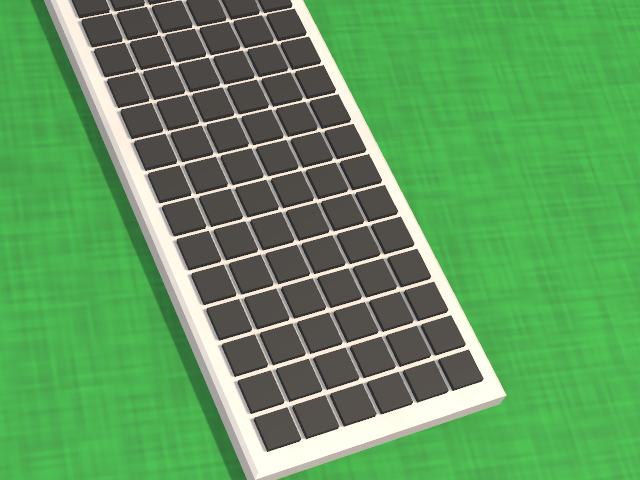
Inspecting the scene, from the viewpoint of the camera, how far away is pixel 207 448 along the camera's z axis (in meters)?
0.656

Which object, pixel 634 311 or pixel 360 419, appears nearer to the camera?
pixel 360 419

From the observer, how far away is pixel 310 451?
2.137 feet

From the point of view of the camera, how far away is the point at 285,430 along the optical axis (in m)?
0.650

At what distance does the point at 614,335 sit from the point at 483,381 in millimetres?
87

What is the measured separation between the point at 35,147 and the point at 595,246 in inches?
11.35

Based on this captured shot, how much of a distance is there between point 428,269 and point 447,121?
104 mm

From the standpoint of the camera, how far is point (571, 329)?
73.3 centimetres

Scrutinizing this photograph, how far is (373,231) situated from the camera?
71.8 cm

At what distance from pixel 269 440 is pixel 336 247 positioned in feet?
0.352

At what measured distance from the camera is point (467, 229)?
750mm

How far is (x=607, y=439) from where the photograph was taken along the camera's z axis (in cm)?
70.6

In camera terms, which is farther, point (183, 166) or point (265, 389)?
point (183, 166)

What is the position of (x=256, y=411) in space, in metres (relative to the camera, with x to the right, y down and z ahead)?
(-0.028, 0.076, 0.654)

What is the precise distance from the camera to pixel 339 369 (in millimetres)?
672

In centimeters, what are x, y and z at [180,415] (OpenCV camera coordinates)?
(-6.2, 7.9, 66.1)

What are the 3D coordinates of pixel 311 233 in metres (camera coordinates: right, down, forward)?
(-0.004, -0.003, 0.706)

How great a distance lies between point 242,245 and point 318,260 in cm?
3.7

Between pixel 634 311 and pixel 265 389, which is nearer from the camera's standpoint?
pixel 265 389

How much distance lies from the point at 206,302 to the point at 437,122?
180mm

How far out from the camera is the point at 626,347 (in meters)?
0.735
